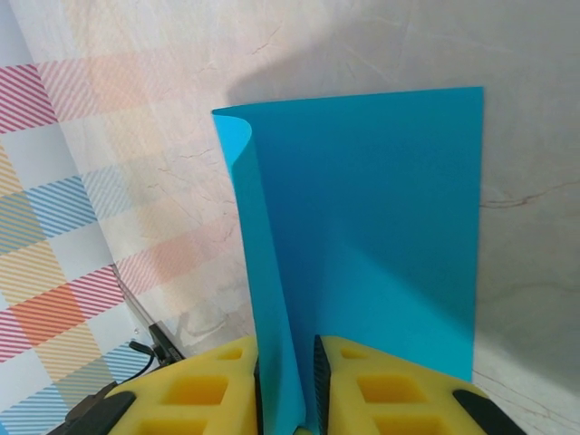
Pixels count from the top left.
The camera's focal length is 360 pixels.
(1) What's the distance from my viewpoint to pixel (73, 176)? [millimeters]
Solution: 580 millimeters.
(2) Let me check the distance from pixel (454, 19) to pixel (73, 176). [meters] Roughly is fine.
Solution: 0.64 meters.
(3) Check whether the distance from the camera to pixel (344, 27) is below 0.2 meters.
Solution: Yes.
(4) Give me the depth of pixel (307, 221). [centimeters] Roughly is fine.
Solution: 12 centimeters.
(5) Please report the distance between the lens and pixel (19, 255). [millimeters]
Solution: 561 millimeters.
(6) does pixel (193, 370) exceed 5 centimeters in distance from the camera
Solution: Yes.
